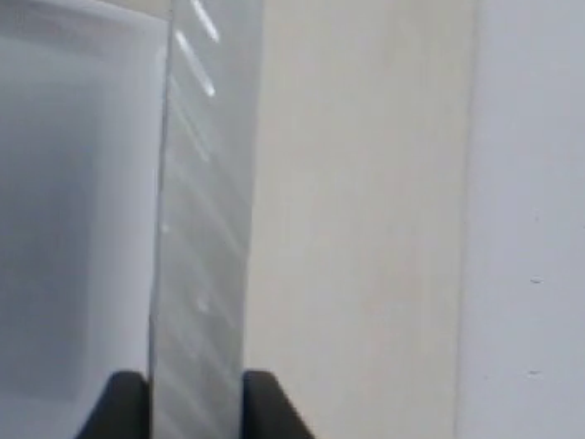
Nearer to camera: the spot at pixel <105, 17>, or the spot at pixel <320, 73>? spot at pixel <105, 17>
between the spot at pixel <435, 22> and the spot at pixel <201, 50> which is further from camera spot at pixel <435, 22>
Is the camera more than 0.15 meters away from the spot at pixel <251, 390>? No
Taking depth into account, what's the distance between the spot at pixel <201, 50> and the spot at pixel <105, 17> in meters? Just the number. 0.240
